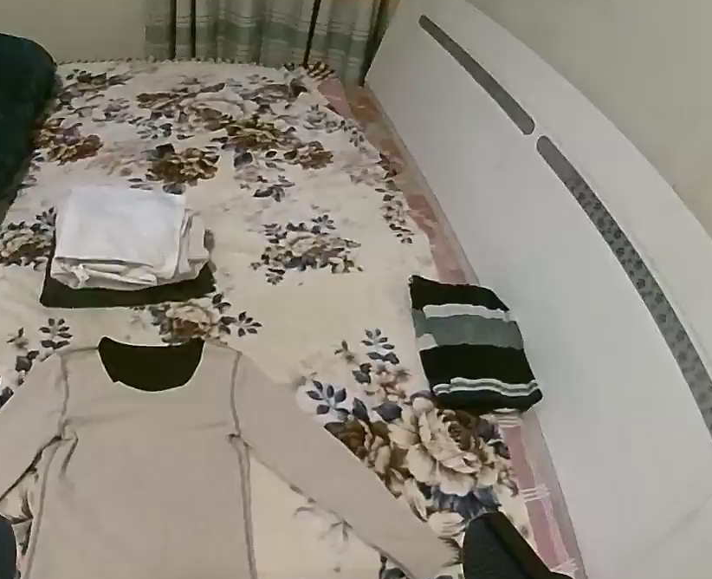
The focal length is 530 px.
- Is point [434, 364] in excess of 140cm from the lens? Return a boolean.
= false
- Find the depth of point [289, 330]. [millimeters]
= 721
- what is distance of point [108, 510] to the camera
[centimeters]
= 49.9
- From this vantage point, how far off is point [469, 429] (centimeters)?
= 68.3
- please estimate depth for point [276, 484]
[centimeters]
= 56.8
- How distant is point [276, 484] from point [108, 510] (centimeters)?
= 19.1
